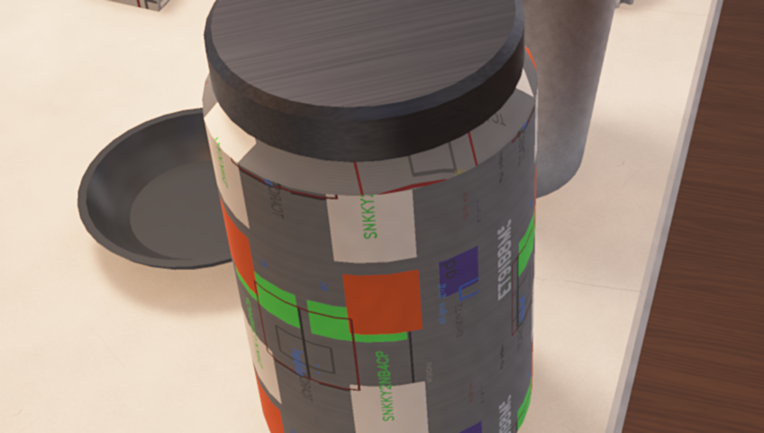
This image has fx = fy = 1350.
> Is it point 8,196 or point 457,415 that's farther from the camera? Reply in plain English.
Between point 8,196 and point 457,415, the greater distance from the camera belongs to point 8,196.
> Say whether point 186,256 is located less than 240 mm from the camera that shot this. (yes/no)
no
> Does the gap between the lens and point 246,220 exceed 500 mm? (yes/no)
no
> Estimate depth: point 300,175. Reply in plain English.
Point 300,175 appears at a camera distance of 289 mm.
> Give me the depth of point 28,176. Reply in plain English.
Point 28,176 is at a depth of 476 mm.
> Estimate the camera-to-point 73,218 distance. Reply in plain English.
In camera coordinates, point 73,218 has a depth of 458 mm.
